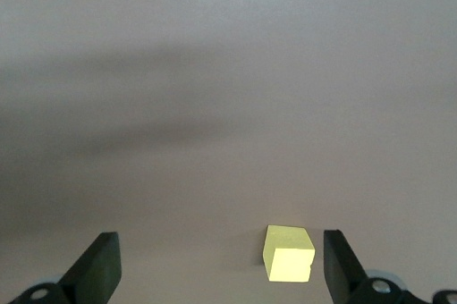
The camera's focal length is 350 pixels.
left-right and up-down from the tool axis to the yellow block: 0.077 m to the right, 0.184 m down
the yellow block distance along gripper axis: 0.324 m
